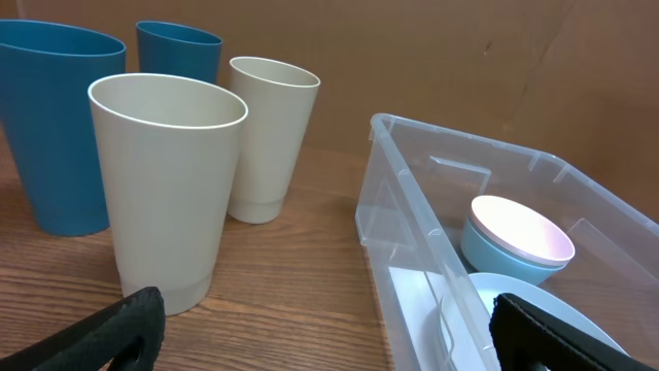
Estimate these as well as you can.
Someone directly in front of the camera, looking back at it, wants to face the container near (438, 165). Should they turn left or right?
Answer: Left.
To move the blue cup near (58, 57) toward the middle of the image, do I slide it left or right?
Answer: Right.
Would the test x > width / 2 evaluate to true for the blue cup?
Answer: No.
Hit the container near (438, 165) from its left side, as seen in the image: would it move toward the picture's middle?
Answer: No.
